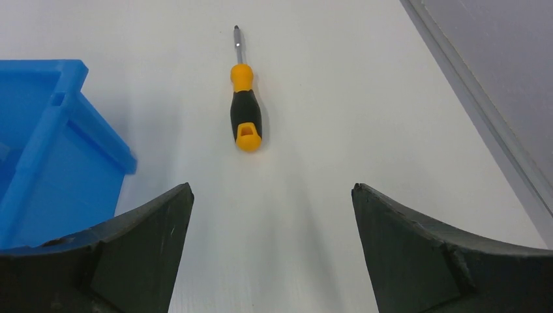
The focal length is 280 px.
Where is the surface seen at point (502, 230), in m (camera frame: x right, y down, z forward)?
(0.211, 0.068, 0.260)

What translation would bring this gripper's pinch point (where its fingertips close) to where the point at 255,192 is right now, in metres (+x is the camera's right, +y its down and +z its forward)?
(-0.018, 0.018, 0.126)

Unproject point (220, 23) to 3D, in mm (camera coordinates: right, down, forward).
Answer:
(-74, -184, 385)

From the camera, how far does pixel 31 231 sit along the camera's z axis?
0.535 feet

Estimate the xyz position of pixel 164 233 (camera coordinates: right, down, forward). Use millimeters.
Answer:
(-44, 30, 110)

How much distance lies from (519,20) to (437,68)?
0.094m

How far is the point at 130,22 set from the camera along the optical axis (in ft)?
1.267

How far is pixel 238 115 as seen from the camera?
285 mm

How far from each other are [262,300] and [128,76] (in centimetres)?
29.5

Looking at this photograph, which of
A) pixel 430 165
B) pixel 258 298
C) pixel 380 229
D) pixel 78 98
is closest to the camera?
pixel 380 229

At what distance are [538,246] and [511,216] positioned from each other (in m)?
0.030

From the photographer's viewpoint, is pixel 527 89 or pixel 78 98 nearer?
pixel 78 98

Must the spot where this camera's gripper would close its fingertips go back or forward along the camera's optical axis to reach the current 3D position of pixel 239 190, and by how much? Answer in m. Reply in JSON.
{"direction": "forward", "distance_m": 0.127}

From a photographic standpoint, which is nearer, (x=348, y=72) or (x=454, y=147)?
(x=454, y=147)

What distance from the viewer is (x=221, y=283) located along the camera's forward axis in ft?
0.788

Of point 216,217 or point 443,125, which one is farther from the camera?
point 443,125

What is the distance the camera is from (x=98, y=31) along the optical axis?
37.7 centimetres

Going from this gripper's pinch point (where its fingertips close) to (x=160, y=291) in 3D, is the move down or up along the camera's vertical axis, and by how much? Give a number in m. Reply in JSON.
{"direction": "down", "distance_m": 0.035}

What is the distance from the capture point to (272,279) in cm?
24.2

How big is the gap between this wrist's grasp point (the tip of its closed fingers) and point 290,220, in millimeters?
123

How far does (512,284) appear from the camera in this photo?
0.052 meters

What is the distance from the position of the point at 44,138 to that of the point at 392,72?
0.349 m

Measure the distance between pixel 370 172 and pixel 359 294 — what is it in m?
0.114

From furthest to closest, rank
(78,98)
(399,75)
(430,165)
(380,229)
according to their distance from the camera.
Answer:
(399,75)
(430,165)
(78,98)
(380,229)

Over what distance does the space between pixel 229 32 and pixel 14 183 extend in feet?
0.978

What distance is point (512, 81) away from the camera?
0.338 m

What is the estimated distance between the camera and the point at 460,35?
0.392m
